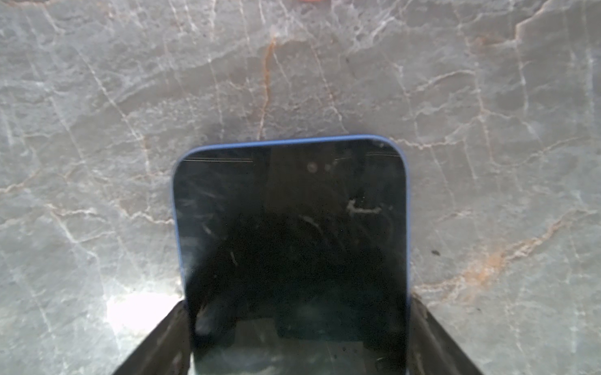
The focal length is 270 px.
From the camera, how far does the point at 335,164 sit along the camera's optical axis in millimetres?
80

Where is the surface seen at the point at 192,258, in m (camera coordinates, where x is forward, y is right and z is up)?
(0.088, -0.034, -0.021)

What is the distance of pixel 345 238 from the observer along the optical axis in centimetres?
8.5

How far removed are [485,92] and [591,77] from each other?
0.034 metres

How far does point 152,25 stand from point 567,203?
14.6 cm

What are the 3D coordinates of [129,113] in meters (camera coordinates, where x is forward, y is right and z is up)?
(0.085, -0.055, 0.022)

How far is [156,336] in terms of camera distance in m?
0.077

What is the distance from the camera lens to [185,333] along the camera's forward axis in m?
0.088

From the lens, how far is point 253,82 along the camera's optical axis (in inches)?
3.31

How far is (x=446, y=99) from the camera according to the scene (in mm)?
86

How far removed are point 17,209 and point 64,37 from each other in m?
0.056

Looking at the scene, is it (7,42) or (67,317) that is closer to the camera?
(7,42)

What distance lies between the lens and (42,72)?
0.269ft

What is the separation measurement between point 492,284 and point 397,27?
0.291 feet

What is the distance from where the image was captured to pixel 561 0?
0.080 meters

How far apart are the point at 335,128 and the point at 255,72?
3.0cm

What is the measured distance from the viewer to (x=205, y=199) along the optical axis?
3.31 inches

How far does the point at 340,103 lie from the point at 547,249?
0.087 meters

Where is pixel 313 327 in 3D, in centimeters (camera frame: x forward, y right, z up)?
(9.3, 0.4, -4.2)

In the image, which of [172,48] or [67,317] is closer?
[172,48]
